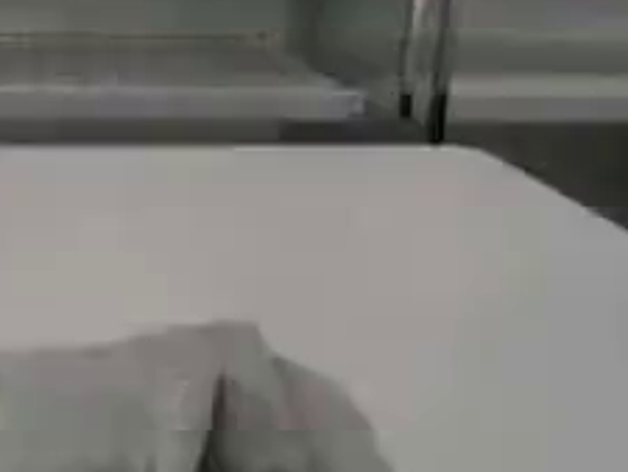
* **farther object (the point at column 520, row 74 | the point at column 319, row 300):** the point at column 520, row 74
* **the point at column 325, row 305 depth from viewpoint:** 0.42 metres
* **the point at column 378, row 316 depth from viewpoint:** 0.41 metres
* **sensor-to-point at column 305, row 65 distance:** 1.41 metres
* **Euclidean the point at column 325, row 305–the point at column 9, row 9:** 1.20 metres
